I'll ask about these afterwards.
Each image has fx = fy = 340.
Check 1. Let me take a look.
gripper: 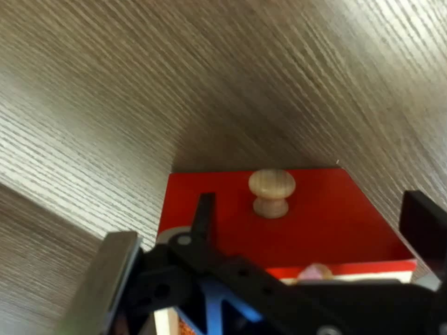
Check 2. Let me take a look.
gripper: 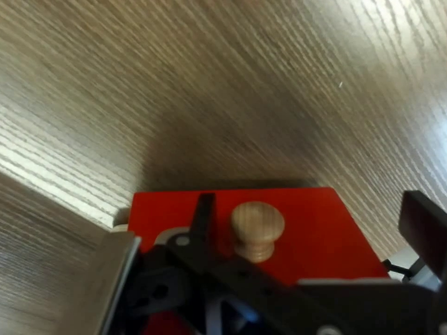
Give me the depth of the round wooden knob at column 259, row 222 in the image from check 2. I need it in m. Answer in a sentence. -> The round wooden knob at column 259, row 222 in the image from check 2 sits about 0.156 m away.
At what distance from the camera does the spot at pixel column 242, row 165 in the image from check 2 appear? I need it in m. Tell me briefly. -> 0.202 m, roughly.
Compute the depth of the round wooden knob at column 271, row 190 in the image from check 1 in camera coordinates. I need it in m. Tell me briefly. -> Close to 0.180 m.
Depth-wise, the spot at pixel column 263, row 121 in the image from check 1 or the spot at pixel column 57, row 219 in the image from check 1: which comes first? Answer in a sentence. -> That's the spot at pixel column 263, row 121 in the image from check 1.
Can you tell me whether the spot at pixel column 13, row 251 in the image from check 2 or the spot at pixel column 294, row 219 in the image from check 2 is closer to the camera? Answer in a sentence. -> The spot at pixel column 294, row 219 in the image from check 2 is closest.
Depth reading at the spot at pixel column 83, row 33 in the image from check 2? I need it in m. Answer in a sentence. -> It's 0.157 m away.
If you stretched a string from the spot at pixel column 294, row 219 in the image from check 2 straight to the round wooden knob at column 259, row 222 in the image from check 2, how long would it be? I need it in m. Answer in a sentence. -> I get 0.029 m.
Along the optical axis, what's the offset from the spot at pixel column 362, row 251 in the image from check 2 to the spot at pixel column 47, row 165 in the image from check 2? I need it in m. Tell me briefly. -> By about 0.035 m.
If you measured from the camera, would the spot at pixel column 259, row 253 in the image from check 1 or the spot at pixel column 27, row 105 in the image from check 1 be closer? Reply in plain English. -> Looks like the spot at pixel column 259, row 253 in the image from check 1.
